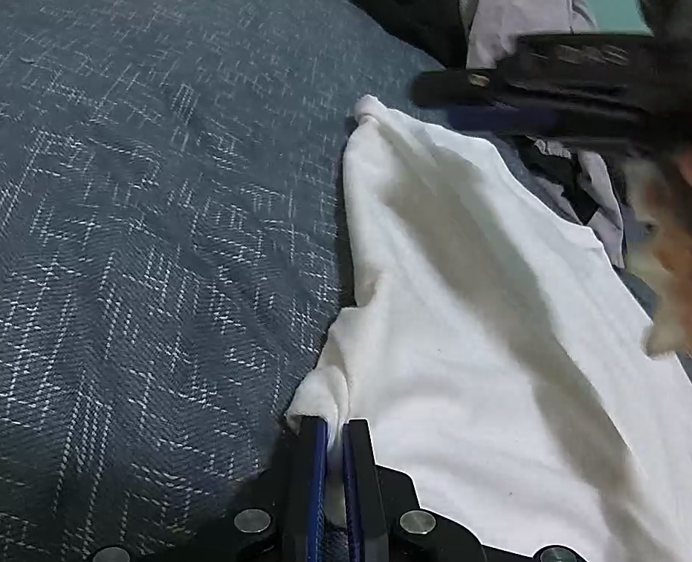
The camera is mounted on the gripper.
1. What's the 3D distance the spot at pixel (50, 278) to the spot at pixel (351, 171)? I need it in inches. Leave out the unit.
5.5
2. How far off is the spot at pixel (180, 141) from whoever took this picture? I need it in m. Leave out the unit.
0.161
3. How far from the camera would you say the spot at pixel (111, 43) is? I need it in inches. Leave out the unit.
6.7
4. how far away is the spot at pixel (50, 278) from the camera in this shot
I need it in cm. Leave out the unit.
10.1
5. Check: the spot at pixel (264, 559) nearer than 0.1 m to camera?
yes
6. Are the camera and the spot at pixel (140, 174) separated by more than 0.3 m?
no
